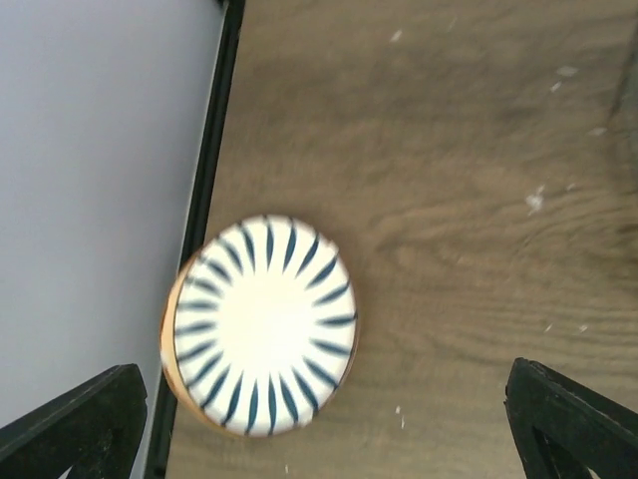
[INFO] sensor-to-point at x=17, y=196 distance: 12.7in.
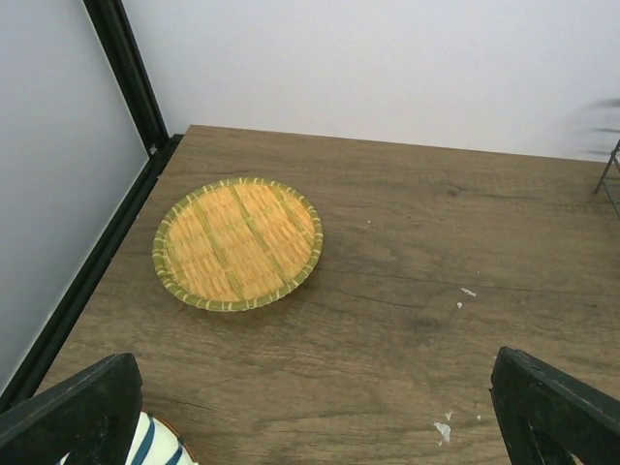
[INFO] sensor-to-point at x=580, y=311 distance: 14.7in.
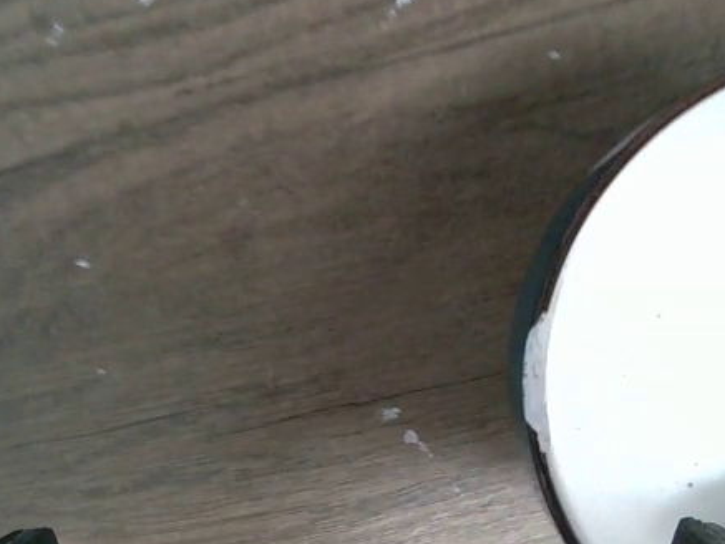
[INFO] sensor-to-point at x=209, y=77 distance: 7.0in.
